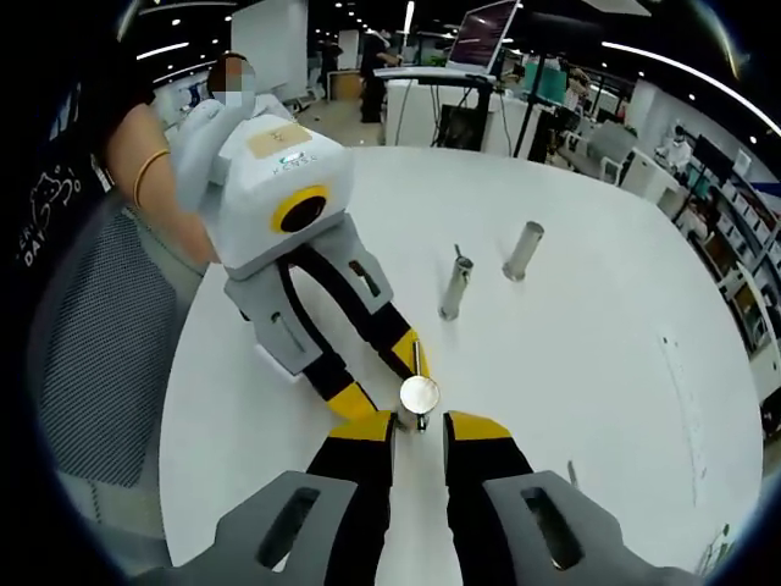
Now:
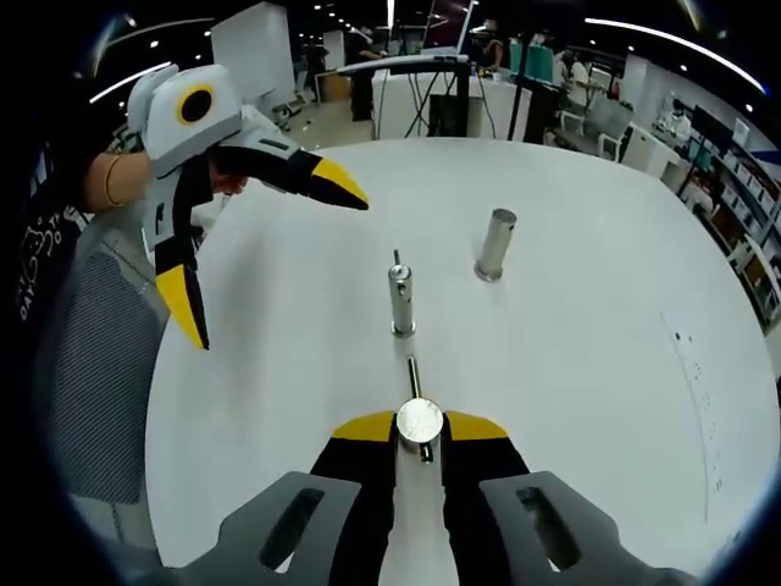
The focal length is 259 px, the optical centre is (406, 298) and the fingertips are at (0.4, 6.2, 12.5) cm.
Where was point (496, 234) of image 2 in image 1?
[527, 242]
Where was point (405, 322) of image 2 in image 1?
[454, 306]
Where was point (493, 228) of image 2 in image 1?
[525, 237]
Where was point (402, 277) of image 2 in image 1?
[467, 266]
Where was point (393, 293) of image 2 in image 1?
[454, 278]
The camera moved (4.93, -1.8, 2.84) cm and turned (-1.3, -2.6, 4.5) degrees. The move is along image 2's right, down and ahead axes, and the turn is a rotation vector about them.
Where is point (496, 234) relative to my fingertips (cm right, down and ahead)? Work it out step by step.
Match in image 1: (527, 242)
Lens distortion: too large to triangulate
Depth by eye ≈ 18.7 cm
Right of the camera ≈ 6.9 cm
Down from the camera ≈ -4.9 cm
Offset = (right, down, depth) - fingertips = (6.9, -4.9, 18.7) - (0.4, 6.2, 12.5) = (6.5, -11.1, 6.2) cm
Is that point where the fingertips would close? no
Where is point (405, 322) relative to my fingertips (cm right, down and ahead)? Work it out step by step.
Match in image 1: (454, 306)
Lens distortion: small
With the camera's turn undone = (454, 306) rotated by (1.3, 2.6, -4.5) degrees = (466, 296)
Parallax in x = 466 - 405 = 61 px
Pixels from centre = 466 - 406 = 60 px
Depth = (focal length × move right - pixels from centre × move ahead) / parallax = (259 × 4.93 - 60 × 2.84) / 61 = (1276.87 - 170.4) / 61 = 1106.47 / 61 = 18.1 cm
Right of the camera = (x - centre x) × depth / focal length = (405 - 406) × 18.1 / 259 = -0.1 cm
Down from the camera = (y - centre y) × depth / focal length = (322 - 298) × 18.1 / 259 = 1.7 cm
Offset = (right, down, depth) - fingertips = (-0.1, 1.7, 18.1) - (0.4, 6.2, 12.5) = (-0.5, -4.5, 5.6) cm
Is that point where the fingertips would close? no
